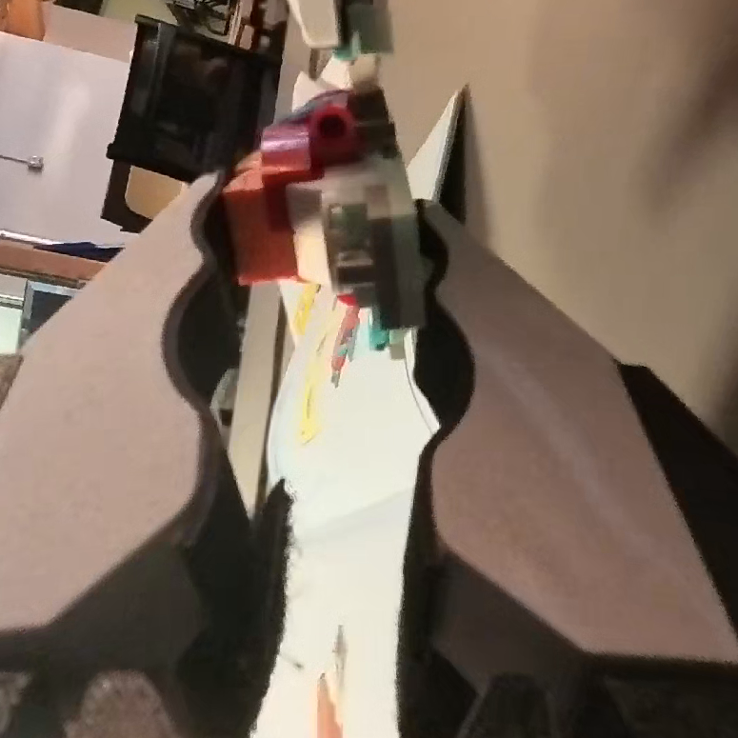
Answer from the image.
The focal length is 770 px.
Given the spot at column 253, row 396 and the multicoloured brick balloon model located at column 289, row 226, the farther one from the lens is the spot at column 253, row 396.
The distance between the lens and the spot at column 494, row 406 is 3.5 in.
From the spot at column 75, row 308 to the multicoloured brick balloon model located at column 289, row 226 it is 1.4 in.
